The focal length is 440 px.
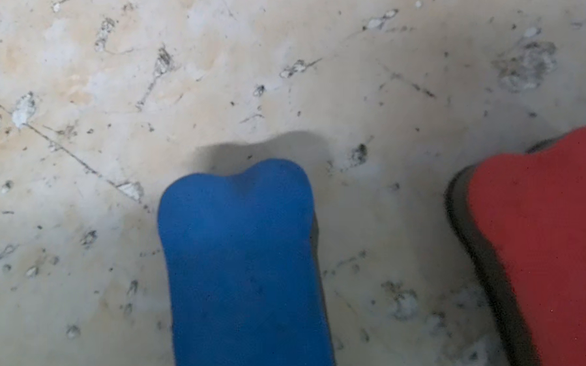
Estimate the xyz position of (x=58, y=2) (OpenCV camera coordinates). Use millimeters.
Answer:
(-74, -53, 129)

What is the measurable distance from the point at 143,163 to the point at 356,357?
0.08m

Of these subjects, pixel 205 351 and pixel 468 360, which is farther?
pixel 468 360

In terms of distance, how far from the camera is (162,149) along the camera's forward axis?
124mm

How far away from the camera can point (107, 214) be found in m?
0.12

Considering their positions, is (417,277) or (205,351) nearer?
(205,351)

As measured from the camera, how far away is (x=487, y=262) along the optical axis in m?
0.11

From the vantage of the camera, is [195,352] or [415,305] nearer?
[195,352]

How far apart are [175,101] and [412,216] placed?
7.2cm

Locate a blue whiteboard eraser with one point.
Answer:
(247, 298)

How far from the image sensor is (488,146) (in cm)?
12.0

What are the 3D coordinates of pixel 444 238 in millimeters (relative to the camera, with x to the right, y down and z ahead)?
(39, 13, 119)

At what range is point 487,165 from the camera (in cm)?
10.2

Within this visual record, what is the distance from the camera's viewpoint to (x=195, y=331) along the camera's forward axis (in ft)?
0.29

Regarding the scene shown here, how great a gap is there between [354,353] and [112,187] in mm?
79

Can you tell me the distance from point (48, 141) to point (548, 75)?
142mm

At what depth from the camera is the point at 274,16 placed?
125 millimetres

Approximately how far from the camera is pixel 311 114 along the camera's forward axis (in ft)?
0.40
